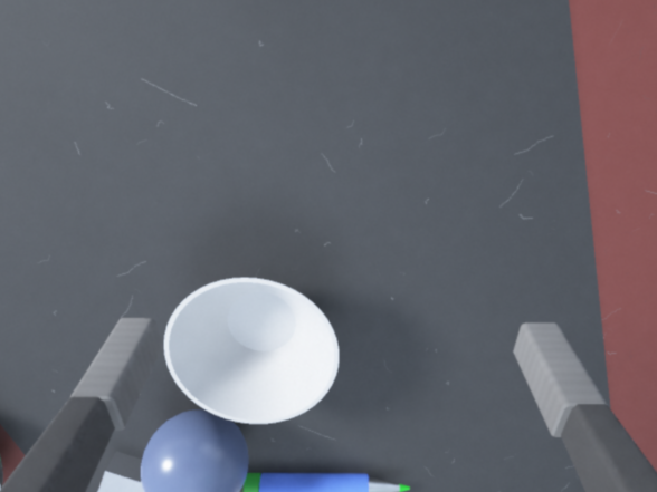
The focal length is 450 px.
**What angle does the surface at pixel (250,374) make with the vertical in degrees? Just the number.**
35

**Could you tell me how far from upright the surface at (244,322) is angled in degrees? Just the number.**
90

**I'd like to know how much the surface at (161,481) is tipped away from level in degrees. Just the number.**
35

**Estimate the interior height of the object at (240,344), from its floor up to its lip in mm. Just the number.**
36

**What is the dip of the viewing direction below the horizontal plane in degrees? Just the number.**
68

